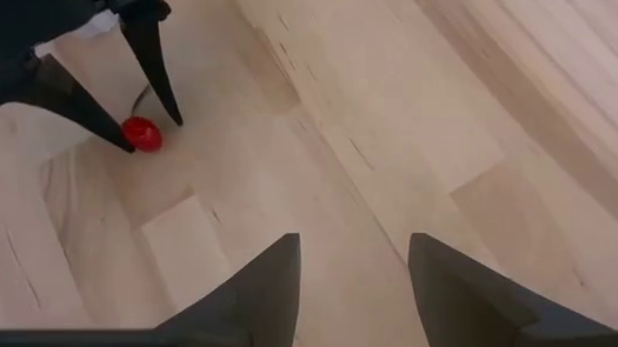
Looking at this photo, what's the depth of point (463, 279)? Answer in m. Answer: around 0.074 m
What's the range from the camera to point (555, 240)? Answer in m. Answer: around 0.231 m
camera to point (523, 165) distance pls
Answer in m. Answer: around 0.241 m
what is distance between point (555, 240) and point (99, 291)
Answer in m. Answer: around 0.289 m
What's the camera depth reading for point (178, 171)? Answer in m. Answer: around 0.262 m
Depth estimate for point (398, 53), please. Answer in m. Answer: around 0.270 m
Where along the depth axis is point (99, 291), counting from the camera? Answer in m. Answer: around 0.243 m
